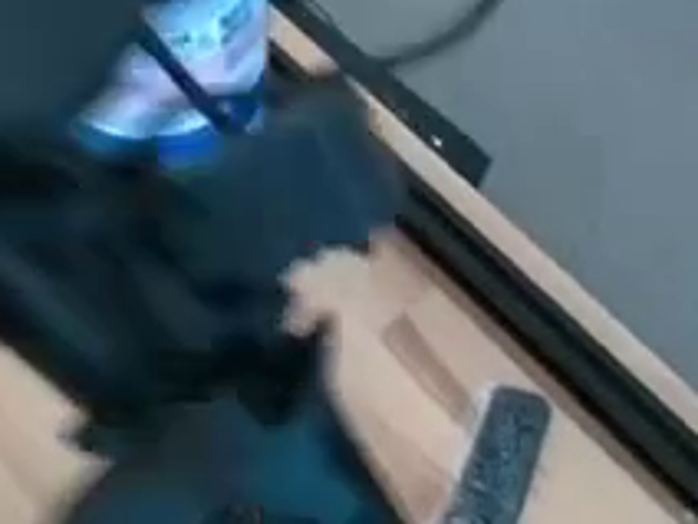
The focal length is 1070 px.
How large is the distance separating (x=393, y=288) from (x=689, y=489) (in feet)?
0.53

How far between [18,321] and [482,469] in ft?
0.95

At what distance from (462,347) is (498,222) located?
69mm

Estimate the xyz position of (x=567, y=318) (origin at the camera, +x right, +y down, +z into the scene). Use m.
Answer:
(0.101, 0.028, 0.535)

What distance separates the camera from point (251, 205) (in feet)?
0.89

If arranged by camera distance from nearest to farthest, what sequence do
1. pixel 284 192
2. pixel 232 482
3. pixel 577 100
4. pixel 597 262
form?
1. pixel 232 482
2. pixel 284 192
3. pixel 597 262
4. pixel 577 100

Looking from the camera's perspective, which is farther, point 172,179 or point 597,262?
point 597,262

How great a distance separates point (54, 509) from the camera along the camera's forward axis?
47.3cm

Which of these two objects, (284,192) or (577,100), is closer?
(284,192)

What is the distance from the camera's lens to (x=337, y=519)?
0.28 metres

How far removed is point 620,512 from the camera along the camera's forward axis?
49.9cm

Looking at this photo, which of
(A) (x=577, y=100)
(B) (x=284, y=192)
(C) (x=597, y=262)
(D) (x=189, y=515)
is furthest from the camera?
(A) (x=577, y=100)

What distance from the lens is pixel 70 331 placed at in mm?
262

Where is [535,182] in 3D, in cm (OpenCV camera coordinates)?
(26.3, -11.2, 165.7)

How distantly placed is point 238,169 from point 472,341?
0.29 m

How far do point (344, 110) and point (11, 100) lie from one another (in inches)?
3.58

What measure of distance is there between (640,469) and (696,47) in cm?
141.2

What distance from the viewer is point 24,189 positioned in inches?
10.07

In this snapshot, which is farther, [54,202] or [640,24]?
[640,24]

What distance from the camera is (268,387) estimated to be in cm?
27.4

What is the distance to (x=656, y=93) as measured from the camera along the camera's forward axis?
175.3cm

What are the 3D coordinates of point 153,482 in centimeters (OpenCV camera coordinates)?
(-4.1, 4.6, 21.9)

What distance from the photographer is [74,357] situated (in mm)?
265
